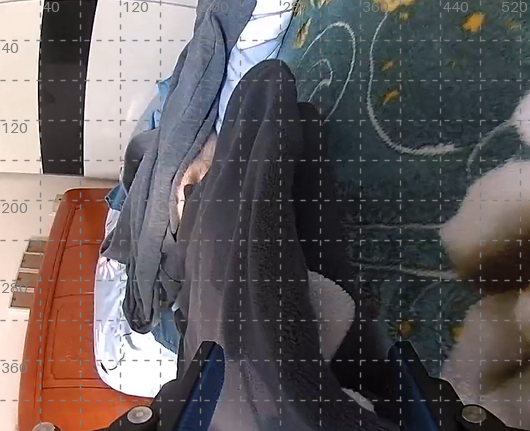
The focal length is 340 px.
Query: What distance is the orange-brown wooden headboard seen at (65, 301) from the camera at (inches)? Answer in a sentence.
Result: From where the picture was taken, the orange-brown wooden headboard seen at (65, 301) is about 46.2 inches away.
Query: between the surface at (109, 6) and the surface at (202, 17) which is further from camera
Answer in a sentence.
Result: Comparing how far the surface at (109, 6) and the surface at (202, 17) are from the camera, the farther is the surface at (109, 6).
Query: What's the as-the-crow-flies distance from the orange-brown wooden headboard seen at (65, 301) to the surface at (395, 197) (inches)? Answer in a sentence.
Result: A string stretched from the orange-brown wooden headboard seen at (65, 301) to the surface at (395, 197) would measure 54.7 inches.
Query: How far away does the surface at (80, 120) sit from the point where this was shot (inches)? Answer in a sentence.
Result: From where the picture was taken, the surface at (80, 120) is about 65.2 inches away.
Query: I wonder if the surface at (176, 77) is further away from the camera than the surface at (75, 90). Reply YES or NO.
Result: NO.
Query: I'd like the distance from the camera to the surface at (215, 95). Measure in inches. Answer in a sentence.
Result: The distance from the camera to the surface at (215, 95) is 13.7 inches.
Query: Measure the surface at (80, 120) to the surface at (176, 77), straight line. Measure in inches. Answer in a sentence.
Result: In the real scene, the surface at (80, 120) and the surface at (176, 77) are separated by 63.2 inches, point to point.
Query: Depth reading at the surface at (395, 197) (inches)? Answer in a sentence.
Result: Judging by eye, the surface at (395, 197) is 5.3 inches from the camera.
